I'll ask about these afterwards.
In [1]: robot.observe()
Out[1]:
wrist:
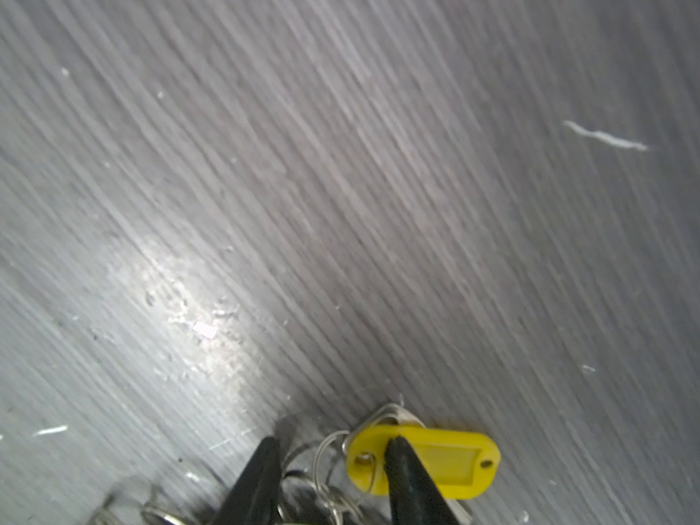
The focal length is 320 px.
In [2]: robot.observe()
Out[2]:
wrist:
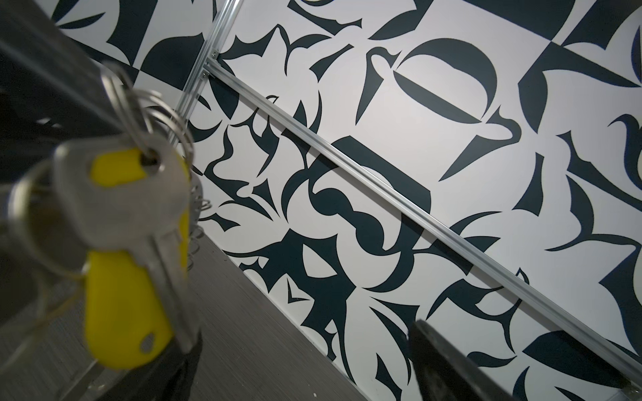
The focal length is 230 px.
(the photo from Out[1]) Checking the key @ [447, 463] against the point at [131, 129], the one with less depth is the point at [131, 129].
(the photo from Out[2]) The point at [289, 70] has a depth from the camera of sixty-one centimetres.
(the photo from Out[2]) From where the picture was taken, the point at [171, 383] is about eight centimetres away.
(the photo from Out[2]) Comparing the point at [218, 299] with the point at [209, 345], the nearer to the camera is the point at [209, 345].
